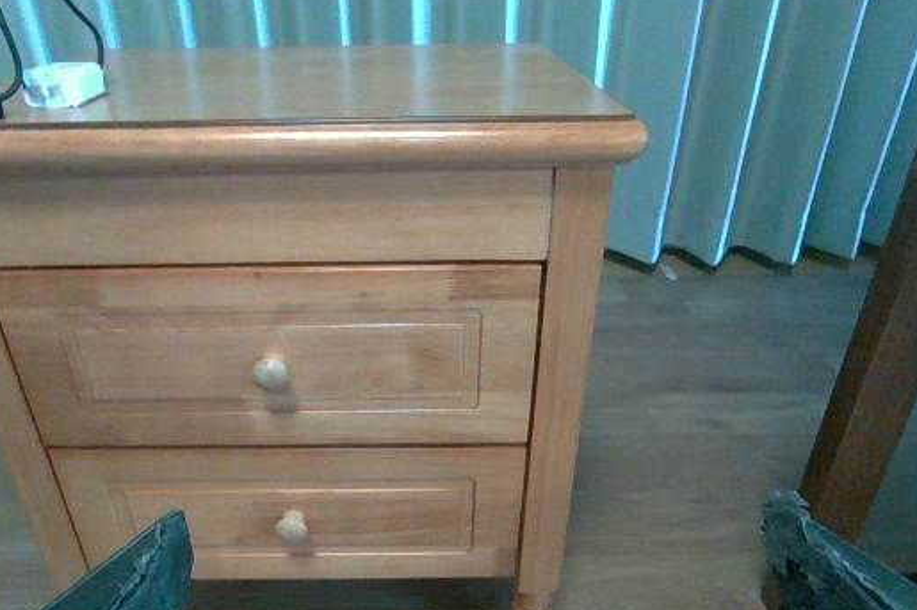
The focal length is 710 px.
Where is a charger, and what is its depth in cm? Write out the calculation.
Location: (63, 84)
Edge pixels: (25, 87), (103, 83)
Apparent size = sqrt((103 - 25)**2 + (87 - 83)**2) = 78 px
Physical size ~ 5.0 cm
Distance = focal length * physical size / apparent size = 710 * 5.0 / 78 = 45.5 cm
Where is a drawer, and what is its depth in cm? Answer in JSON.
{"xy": [376, 363], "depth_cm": 50.1}
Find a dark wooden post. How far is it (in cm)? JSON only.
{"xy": [891, 344], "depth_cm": 54.2}
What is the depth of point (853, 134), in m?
1.310
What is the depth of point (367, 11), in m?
1.257
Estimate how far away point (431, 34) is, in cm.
127.5
